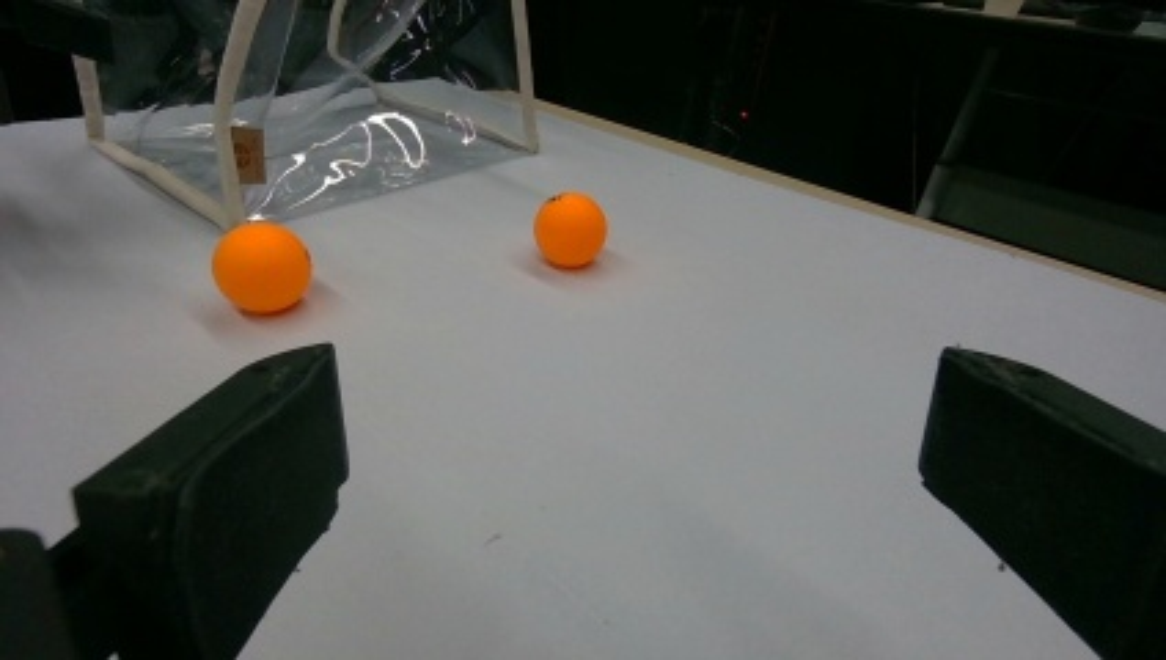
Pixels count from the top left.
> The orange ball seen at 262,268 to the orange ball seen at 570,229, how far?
145mm.
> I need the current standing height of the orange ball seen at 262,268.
38mm.
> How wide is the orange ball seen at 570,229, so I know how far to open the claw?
38mm.
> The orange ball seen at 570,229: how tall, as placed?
39mm.
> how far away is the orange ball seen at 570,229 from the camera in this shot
311mm.
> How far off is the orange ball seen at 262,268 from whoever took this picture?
253mm.
